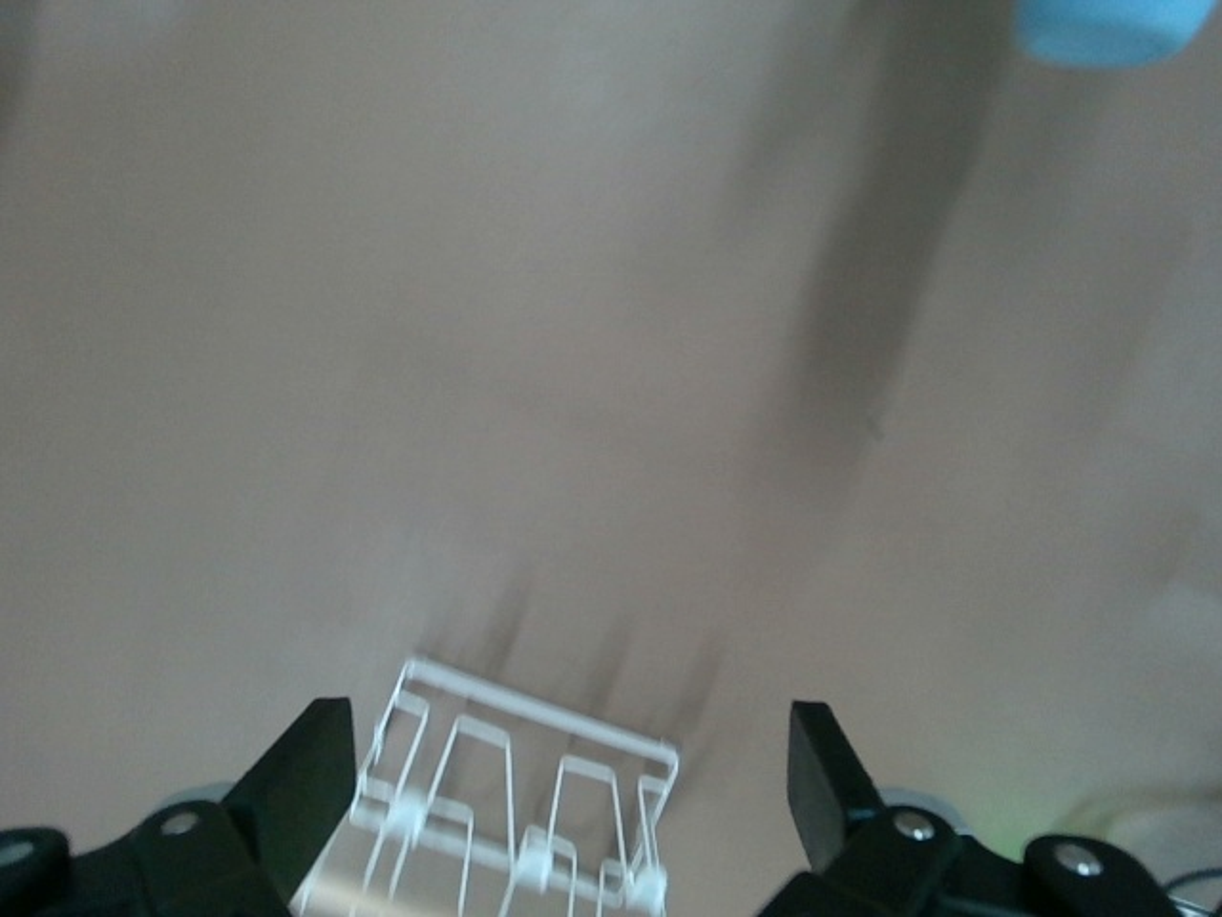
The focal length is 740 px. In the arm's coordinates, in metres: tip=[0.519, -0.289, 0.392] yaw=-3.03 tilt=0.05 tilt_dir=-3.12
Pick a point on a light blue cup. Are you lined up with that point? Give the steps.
Light blue cup: at (1066, 33)
Where the gripper would land: (577, 500)
Offset right in the image ≈ 0.171 m
Offset up in the image ≈ 0.198 m
Image right, in the arm's axes = (cos(yaw), sin(yaw)) = (cos(-3.03), sin(-3.03)) = (-0.994, -0.111)
Image up, in the arm's axes = (-sin(yaw), cos(yaw)) = (0.111, -0.994)
Move = offset right × image right + offset up × image up = 0.171 × (-0.994, -0.111) + 0.198 × (0.111, -0.994) = (-0.148, -0.216) m
Target = tip + move = (0.519, -0.289) + (-0.148, -0.216) = (0.371, -0.505) m
Distance to move = √((-0.148)² + (-0.216)²) = 0.262 m
Lined up (within 0.02 m)? 0.262 ≥ 0.02, so no
